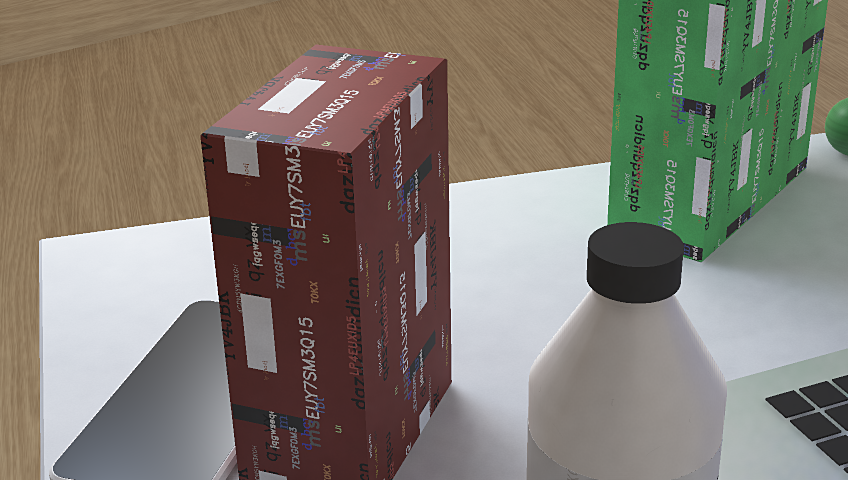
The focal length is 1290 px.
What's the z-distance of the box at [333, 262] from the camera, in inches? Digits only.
19.8
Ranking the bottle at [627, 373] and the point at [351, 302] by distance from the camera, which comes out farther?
point at [351, 302]
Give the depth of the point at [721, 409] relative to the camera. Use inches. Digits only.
16.5
